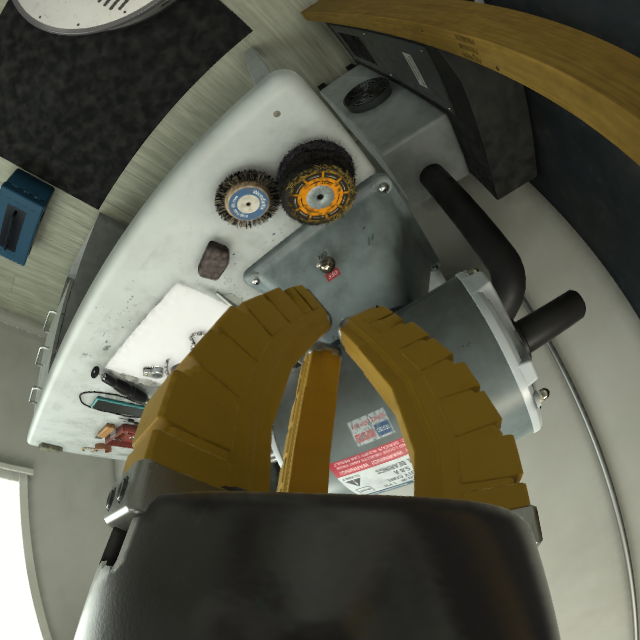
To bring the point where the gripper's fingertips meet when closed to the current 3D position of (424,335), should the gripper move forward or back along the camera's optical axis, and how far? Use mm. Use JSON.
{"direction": "back", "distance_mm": 33}

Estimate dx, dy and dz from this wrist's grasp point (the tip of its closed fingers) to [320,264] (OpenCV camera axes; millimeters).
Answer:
(-4, -62, 173)

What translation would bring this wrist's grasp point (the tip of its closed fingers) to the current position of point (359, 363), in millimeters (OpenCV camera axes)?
(11, 10, -17)

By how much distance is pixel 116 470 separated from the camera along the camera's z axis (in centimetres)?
143.6

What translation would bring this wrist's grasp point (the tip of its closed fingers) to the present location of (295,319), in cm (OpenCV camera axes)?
(-1.3, -0.7, -3.4)

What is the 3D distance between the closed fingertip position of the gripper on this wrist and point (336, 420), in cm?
15.0

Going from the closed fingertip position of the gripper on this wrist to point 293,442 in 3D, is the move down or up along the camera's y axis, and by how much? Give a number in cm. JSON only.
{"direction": "down", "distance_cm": 4.0}

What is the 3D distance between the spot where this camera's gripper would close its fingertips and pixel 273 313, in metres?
0.047

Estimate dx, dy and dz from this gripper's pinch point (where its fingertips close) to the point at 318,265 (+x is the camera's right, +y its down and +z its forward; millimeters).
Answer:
(-6, -61, 174)

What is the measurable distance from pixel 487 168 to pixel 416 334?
62.0 cm

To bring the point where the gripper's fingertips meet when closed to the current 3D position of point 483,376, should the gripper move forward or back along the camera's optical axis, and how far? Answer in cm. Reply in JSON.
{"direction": "forward", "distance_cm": 7.1}

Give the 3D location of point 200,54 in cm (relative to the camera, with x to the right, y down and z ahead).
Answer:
(-39.1, -86.8, 70.1)

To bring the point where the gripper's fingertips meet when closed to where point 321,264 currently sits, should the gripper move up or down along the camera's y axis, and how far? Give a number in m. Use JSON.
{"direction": "up", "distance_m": 0.062}

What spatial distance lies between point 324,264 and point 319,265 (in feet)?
0.043

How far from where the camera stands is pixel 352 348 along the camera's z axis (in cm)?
11.9

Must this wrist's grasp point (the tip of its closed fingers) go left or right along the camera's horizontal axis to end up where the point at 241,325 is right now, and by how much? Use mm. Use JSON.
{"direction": "left", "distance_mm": 24}

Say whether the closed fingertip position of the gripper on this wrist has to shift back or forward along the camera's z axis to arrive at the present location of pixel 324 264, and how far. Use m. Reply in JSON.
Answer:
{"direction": "forward", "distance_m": 0.185}

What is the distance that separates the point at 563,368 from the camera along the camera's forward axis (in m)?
0.471

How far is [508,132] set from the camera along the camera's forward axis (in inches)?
17.56
